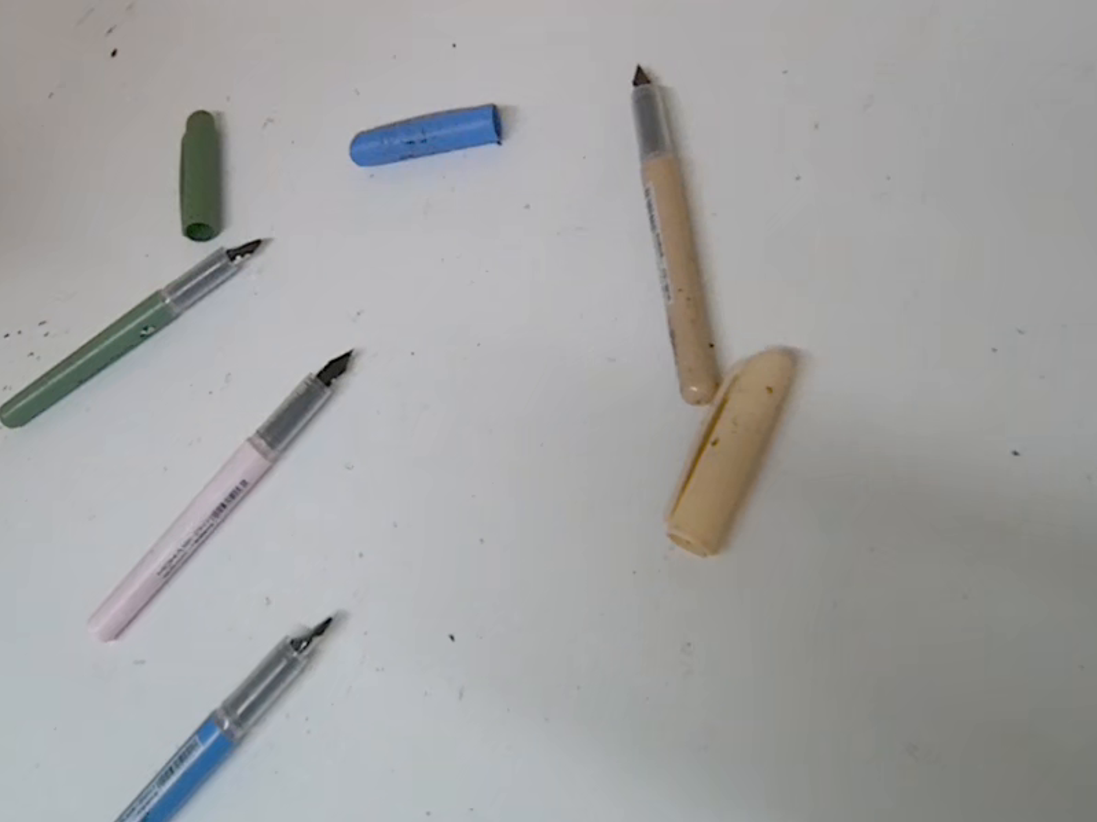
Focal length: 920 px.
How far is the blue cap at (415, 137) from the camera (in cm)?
35.3
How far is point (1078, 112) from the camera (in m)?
0.270
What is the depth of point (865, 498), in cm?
24.7
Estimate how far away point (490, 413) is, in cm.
29.7
